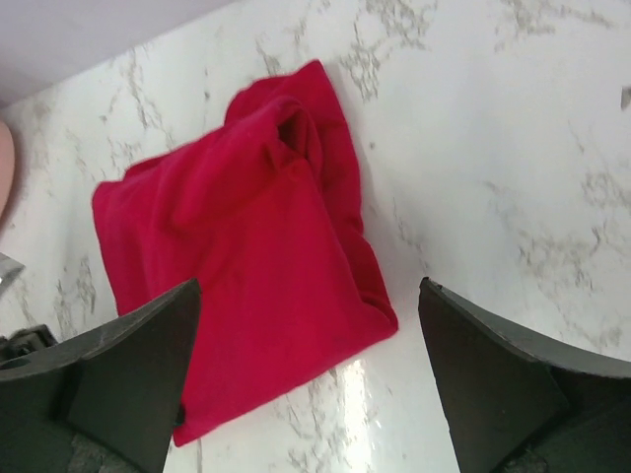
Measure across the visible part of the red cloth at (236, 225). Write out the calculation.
Physical size ≈ 18.6 cm
Opposite edges: (199, 139), (304, 382)
Size in pixels = √((304 - 199)² + (382 - 139)²) = 265 px
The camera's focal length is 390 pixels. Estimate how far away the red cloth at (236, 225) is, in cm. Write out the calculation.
Depth = focal length × physical size / size in pixels = 390 × 18.6 / 265 = 27.4 cm
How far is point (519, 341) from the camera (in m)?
0.088
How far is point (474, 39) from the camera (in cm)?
24.8
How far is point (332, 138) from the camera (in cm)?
26.9
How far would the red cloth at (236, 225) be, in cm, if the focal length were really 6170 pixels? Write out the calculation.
Depth = focal length × physical size / size in pixels = 6170 × 18.6 / 265 = 433.1 cm
